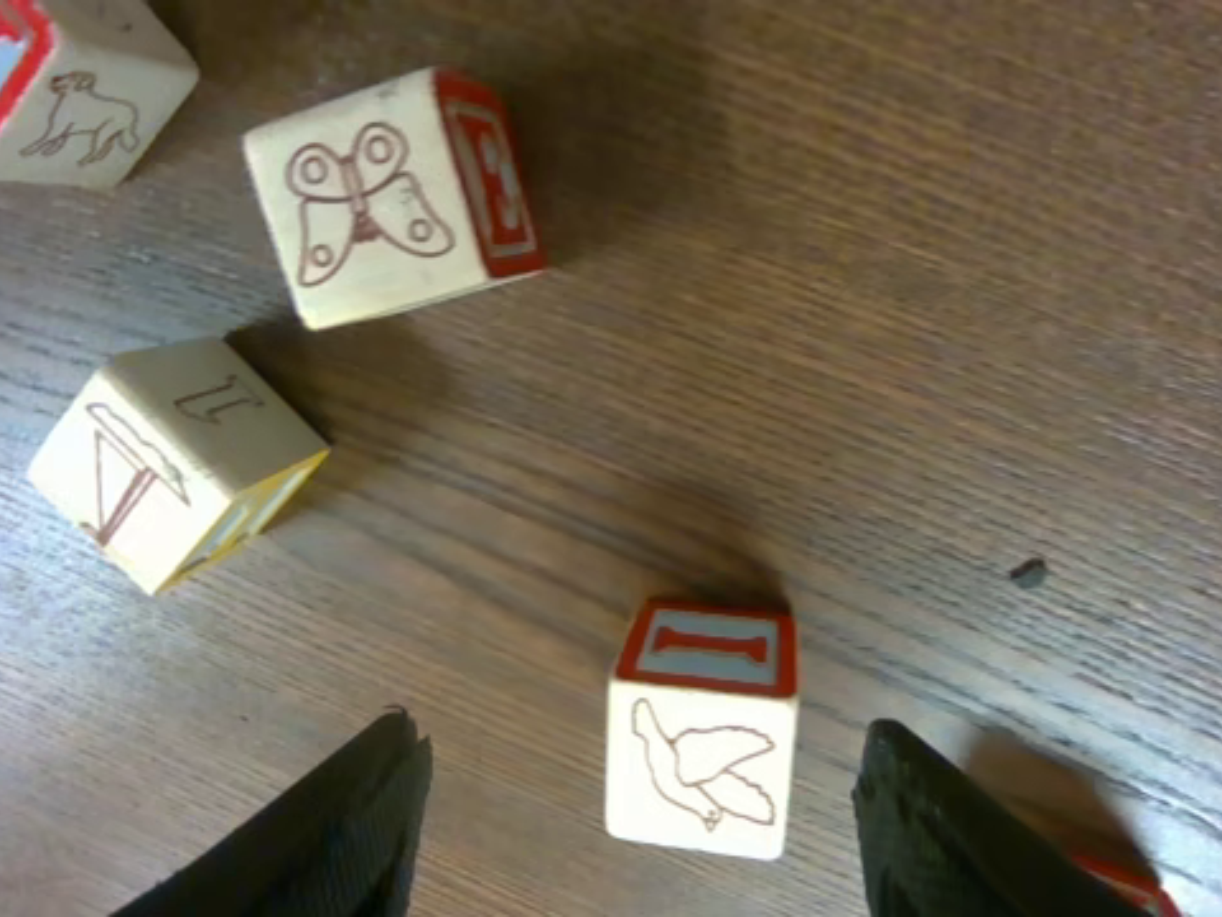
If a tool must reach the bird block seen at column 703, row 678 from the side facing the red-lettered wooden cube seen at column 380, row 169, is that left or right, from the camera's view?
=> Left
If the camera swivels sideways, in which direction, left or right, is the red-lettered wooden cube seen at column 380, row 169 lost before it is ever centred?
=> Right
